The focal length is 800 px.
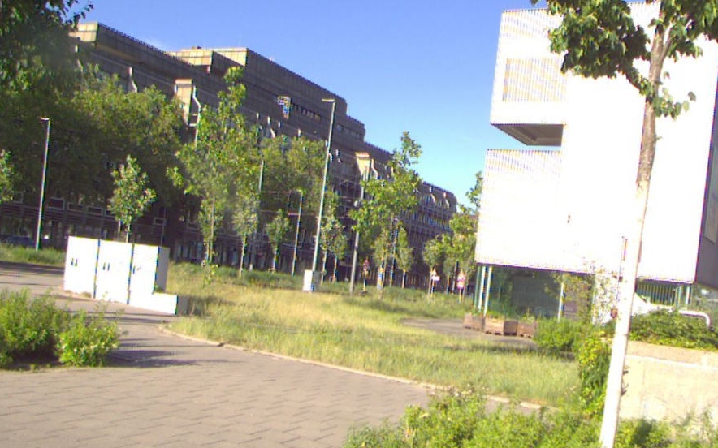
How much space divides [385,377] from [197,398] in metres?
3.36

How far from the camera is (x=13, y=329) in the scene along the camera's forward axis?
28.2 ft

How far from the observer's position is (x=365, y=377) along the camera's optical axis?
10276 millimetres

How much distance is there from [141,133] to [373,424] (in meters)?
72.9

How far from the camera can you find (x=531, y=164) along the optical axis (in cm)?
3484

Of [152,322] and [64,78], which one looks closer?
[64,78]

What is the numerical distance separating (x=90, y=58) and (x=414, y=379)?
5428 millimetres

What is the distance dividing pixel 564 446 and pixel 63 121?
2835 inches

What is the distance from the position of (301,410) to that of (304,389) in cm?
119

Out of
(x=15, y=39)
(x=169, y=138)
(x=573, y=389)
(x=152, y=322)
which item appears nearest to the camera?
(x=15, y=39)

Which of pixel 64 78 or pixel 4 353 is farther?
pixel 64 78

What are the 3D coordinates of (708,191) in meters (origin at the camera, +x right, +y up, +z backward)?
(13.88, 1.25, -31.35)

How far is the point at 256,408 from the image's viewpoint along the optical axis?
736 centimetres

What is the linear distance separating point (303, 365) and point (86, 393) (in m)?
3.93

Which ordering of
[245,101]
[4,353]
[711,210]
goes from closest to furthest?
1. [4,353]
2. [245,101]
3. [711,210]

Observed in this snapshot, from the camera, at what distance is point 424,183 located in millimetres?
38380

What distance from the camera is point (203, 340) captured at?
12.2 meters

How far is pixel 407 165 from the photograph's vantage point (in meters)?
38.6

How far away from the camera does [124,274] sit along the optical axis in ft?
64.0

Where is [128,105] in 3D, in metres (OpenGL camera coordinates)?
(-22.47, 10.93, -81.17)

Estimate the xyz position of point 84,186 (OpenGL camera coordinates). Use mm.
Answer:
(-23874, 3027, -71877)

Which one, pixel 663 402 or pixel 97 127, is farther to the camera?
pixel 97 127

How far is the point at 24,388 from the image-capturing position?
7275mm
